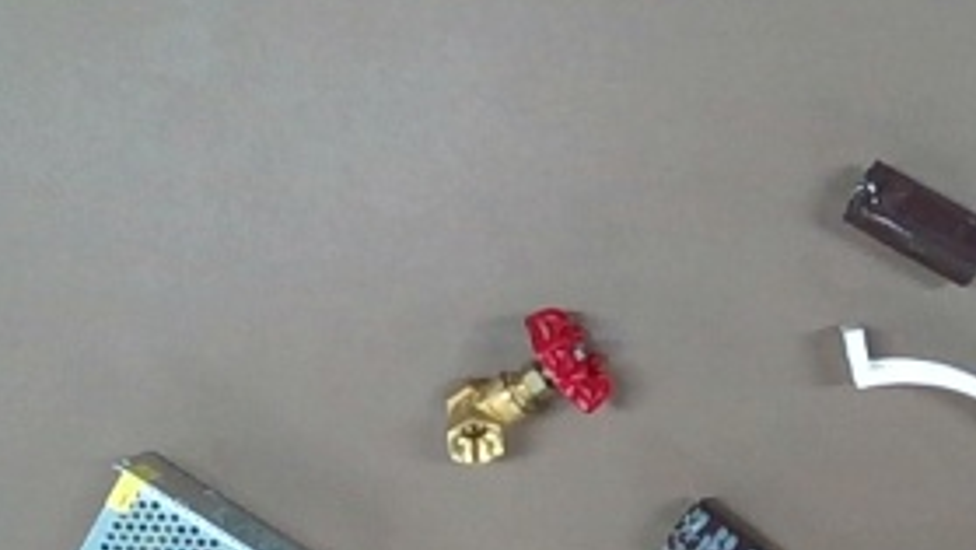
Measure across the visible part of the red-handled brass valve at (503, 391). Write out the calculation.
Physical span ≈ 7.3 cm
Edge pixels: (448, 420), (589, 349)
Span in pixels = √((589 - 448)² + (420 - 349)²) = 158 px
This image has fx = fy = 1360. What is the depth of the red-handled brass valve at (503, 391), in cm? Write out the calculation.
Distance from the camera = focal length × physical span / span in pixels = 1360 × 7.3 / 158 = 62.8 cm
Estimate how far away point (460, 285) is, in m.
0.627
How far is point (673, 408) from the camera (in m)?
0.626
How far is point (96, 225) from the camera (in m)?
0.638
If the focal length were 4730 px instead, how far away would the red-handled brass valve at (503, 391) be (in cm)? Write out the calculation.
Distance from the camera = focal length × physical span / span in pixels = 4730 × 7.3 / 158 = 218.5 cm
